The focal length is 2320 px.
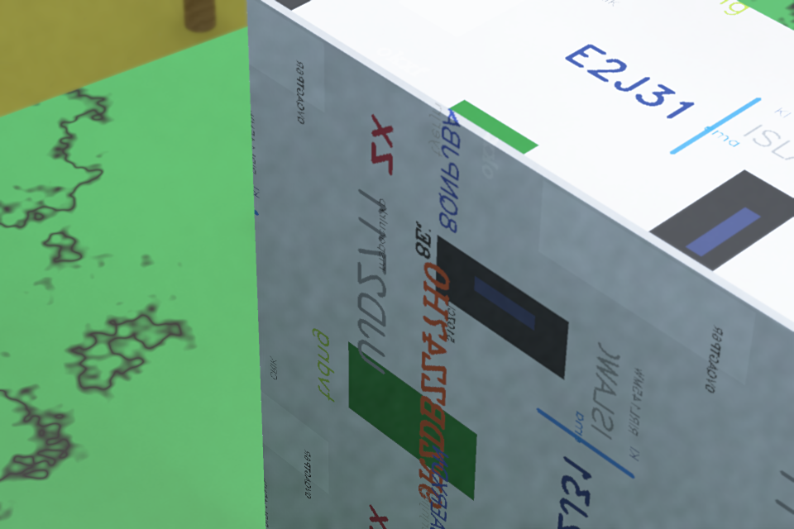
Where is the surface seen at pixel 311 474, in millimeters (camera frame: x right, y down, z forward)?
(-16, 39, 431)

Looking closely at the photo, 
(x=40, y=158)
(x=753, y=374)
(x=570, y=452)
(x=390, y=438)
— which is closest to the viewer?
(x=753, y=374)

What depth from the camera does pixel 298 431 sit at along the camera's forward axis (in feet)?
1.402

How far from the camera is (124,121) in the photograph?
71.0 centimetres

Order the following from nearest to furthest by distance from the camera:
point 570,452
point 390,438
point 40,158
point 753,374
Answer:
point 753,374 → point 570,452 → point 390,438 → point 40,158

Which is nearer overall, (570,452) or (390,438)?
(570,452)

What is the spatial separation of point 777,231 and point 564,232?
0.104 ft

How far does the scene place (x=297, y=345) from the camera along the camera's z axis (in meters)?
0.413

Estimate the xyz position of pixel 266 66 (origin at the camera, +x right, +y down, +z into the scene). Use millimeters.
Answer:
(-21, -32, 379)

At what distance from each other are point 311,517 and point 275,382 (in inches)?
1.18

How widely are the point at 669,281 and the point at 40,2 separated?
1.762m

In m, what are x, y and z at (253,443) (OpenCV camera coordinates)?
(-0.037, 0.047, 0.604)

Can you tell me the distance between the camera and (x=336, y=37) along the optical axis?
0.363 metres

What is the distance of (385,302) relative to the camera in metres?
0.385

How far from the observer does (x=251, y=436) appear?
0.606m

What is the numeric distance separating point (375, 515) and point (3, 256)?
10.57 inches

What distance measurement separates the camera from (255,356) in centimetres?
62.9

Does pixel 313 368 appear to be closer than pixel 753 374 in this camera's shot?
No

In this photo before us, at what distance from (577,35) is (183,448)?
0.873 ft

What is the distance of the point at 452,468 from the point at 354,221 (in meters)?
0.046

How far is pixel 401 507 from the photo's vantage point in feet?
1.350

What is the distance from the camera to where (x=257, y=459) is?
59.9 centimetres
